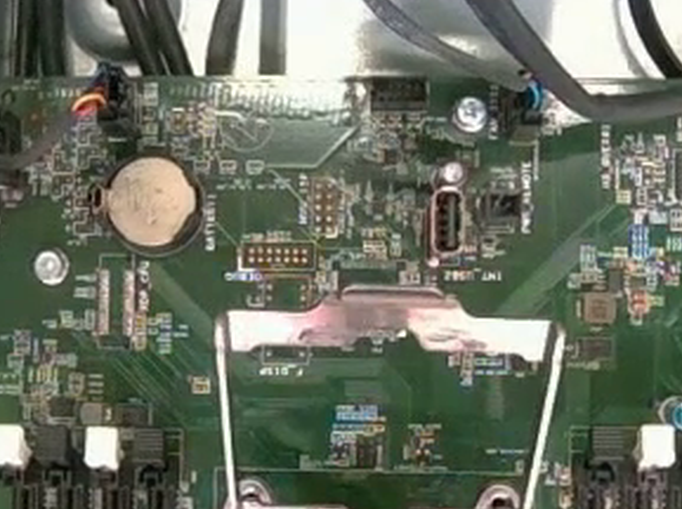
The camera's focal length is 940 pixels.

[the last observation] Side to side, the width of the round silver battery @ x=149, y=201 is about 2.1 cm.
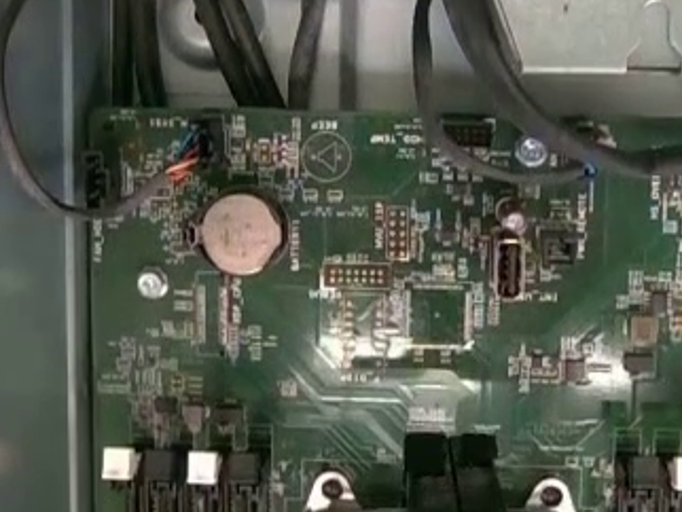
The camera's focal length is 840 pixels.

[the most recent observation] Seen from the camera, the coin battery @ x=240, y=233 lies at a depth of 20.5 cm.
